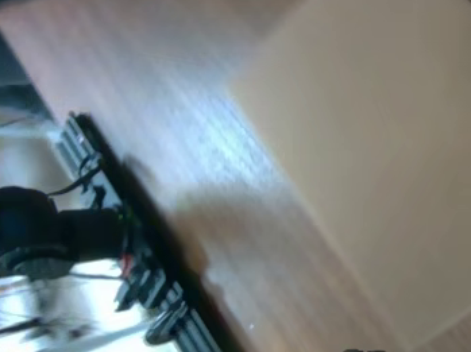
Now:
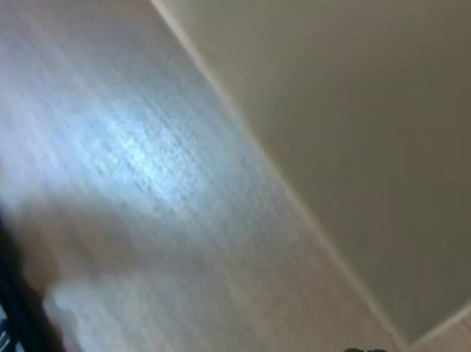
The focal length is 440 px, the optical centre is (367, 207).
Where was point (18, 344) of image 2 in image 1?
[193, 309]
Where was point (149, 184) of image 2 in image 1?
[259, 197]
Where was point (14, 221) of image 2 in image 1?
[173, 223]
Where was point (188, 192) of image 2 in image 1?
[287, 204]
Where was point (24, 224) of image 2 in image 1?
[180, 223]
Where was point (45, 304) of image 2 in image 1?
[203, 281]
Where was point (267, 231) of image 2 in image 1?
hidden
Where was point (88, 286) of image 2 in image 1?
[229, 270]
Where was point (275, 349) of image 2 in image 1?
[358, 317]
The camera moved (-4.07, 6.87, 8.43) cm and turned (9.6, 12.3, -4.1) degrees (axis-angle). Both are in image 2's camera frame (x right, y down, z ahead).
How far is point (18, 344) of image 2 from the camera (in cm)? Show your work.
In image 1: (193, 309)
Lens distortion: too large to triangulate
Depth by eye ~ 32.4 cm
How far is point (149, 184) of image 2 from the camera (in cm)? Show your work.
In image 1: (259, 197)
Lens distortion: small
Without the rotation = (259, 197) rotated by (-9.6, -12.3, 4.1) degrees = (148, 262)
Parallax in y = 262 - 184 = 78 px
Pixels from centre = 262 - 207 = 55 px
Depth = (focal length * move down - pixels from centre * move ahead) / parallax = (440 * 6.87 - 55 * 8.43) / 78 = (3022.8 - 463.65) / 78 = 2559.15 / 78 = 32.8 cm
